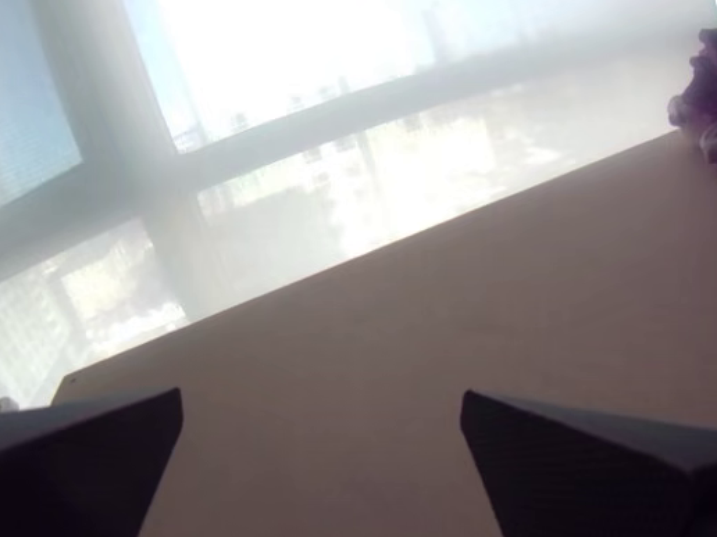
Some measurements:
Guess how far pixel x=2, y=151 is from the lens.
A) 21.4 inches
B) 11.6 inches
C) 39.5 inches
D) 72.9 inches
A)
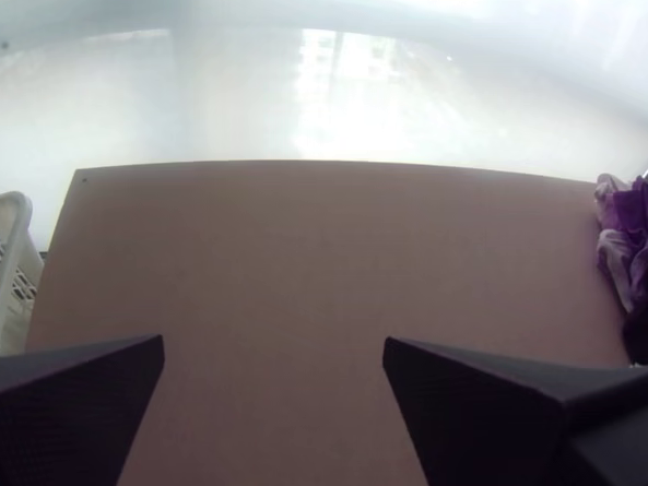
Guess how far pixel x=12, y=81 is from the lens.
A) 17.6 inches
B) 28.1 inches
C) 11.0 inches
A)
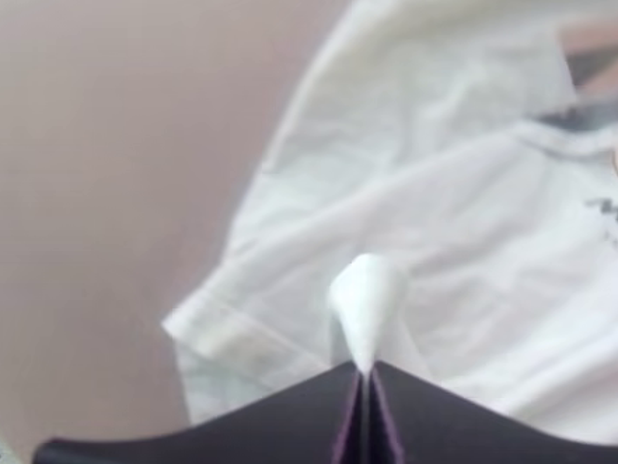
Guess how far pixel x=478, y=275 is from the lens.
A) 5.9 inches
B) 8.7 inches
B)
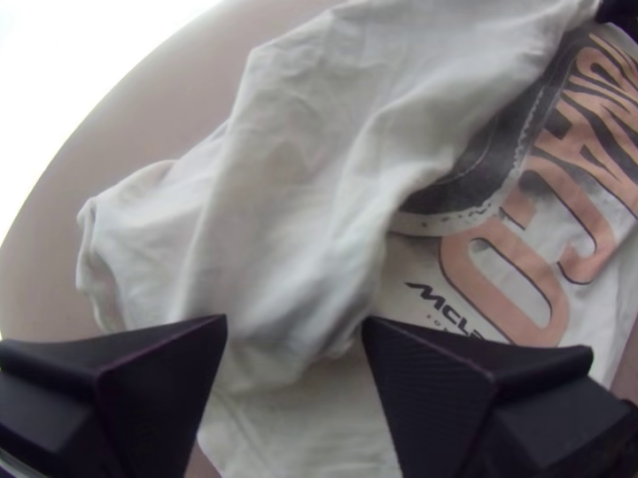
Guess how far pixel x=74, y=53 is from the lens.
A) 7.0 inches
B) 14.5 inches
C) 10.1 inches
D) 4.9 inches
C)
